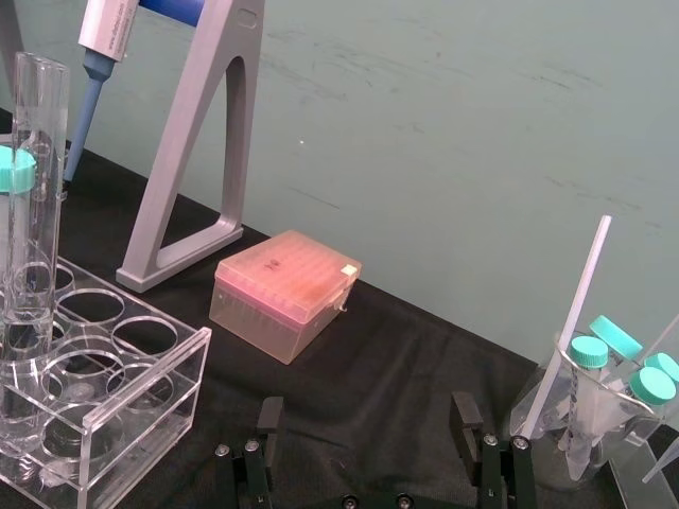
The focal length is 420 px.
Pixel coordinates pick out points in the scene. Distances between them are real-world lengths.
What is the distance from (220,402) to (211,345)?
0.180 ft

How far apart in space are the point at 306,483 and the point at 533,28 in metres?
0.647

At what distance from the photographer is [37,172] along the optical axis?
0.170 metres

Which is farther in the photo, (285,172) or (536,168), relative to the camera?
(285,172)

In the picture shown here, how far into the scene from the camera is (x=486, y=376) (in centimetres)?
40.1

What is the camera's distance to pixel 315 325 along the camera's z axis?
13.33 inches

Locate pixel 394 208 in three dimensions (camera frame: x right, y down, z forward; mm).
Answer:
(89, -93, 737)

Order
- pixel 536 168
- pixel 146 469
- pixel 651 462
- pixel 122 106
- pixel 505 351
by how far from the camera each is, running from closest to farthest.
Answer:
pixel 146 469
pixel 651 462
pixel 505 351
pixel 536 168
pixel 122 106

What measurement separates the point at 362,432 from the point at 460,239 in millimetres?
491

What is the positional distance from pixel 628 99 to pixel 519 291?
1.071ft

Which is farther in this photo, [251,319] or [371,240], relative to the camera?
[371,240]

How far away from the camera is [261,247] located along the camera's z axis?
36.4cm

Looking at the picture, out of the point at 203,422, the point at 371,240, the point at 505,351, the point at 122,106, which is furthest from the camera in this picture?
the point at 122,106

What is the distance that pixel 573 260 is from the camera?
26.55 inches

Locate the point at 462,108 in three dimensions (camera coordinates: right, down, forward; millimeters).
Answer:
(185, -238, 649)

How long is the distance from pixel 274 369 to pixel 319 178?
501 millimetres

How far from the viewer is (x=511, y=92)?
622 mm

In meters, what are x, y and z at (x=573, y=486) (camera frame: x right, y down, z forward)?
(0.169, 0.166, 0.305)

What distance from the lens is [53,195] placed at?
17.7 centimetres

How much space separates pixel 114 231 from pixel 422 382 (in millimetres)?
333

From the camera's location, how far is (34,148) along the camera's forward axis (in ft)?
0.549

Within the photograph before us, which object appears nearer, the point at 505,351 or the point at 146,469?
the point at 146,469

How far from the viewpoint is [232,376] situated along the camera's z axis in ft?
0.985
